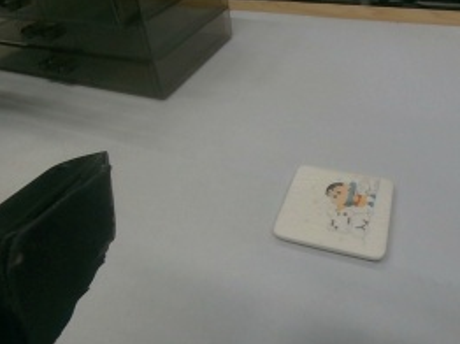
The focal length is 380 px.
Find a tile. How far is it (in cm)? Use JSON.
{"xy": [334, 211], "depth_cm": 21.1}
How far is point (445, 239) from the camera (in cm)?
19.7
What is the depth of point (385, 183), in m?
0.224
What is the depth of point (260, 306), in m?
0.178
